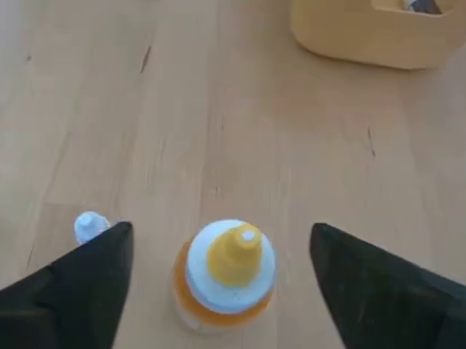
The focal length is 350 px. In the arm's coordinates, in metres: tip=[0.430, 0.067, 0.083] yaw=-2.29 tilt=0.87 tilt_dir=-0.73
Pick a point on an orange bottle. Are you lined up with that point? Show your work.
Orange bottle: at (225, 264)
Spot straight below the gripper: (223, 243)
Error right in the picture ≈ -0.001 m
Error up in the picture ≈ -0.008 m
Picture right, in the arm's axes = (cos(yaw), sin(yaw)) = (cos(-2.29), sin(-2.29)) = (-0.659, -0.752)
Picture up, in the arm's axes = (-sin(yaw), cos(yaw)) = (0.752, -0.659)
Move = error right · picture right + error up · picture up = -0.001 · (-0.659, -0.752) + (-0.008) · (0.752, -0.659) = (-0.005, 0.006) m
New position = tip + move = (0.430, 0.067) + (-0.005, 0.006) = (0.425, 0.073) m
Distance to move = √((-0.005)² + 0.006²) = 0.008 m
Lined up (within 0.02 m)? 0.008 < 0.02, so yes
